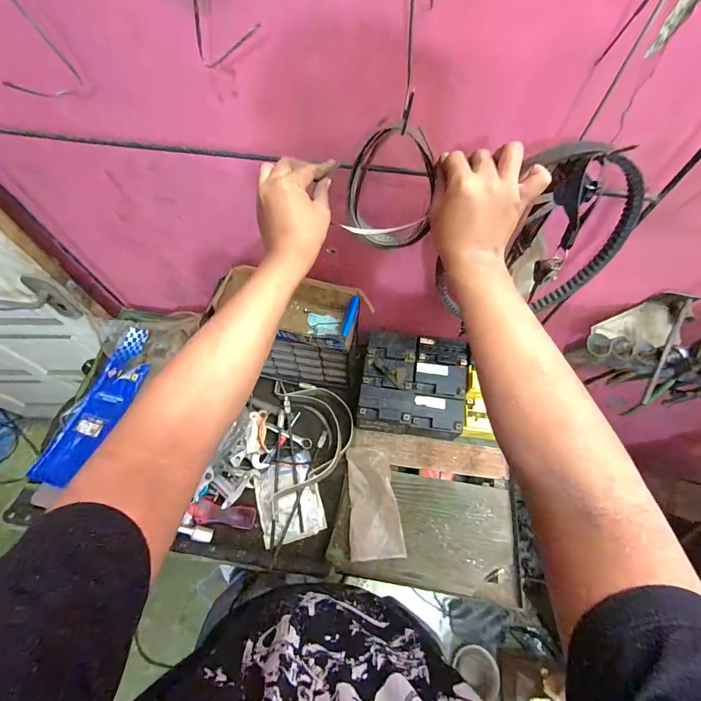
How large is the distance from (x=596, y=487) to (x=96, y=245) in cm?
101.1

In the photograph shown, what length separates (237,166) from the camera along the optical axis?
58.9cm

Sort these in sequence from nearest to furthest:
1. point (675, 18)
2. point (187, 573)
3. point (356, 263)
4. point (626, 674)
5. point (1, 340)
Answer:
point (626, 674) < point (675, 18) < point (356, 263) < point (1, 340) < point (187, 573)

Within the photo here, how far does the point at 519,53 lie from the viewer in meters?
0.371

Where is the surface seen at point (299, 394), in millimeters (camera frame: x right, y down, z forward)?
(-118, 102, 808)

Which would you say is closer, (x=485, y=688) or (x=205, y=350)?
(x=205, y=350)

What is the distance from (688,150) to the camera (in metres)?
0.404

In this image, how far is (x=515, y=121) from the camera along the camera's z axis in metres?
0.423

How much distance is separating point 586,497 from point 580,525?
2.1 centimetres

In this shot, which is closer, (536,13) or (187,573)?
(536,13)

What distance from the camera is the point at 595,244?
1.741 ft

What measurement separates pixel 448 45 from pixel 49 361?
4.435 feet

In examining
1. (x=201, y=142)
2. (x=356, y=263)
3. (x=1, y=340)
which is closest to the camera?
(x=201, y=142)

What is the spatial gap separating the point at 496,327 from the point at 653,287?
1.500 feet

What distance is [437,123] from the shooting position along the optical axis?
0.437 m

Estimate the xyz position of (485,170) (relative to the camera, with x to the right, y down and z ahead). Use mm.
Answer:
(135, -180, 350)

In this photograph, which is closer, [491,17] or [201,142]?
[491,17]

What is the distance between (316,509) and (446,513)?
0.264m

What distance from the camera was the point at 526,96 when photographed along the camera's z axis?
15.78 inches

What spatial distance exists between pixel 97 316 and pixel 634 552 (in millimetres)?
1070

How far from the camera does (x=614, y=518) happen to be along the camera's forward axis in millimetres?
251

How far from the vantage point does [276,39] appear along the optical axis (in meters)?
0.385

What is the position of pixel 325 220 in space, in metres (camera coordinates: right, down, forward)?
(-0.029, -0.150, 0.404)
